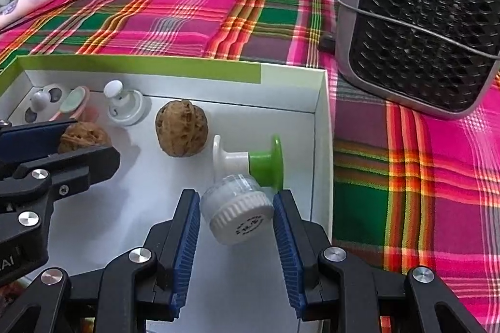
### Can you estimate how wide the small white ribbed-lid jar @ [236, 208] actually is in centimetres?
Around 2.5 cm

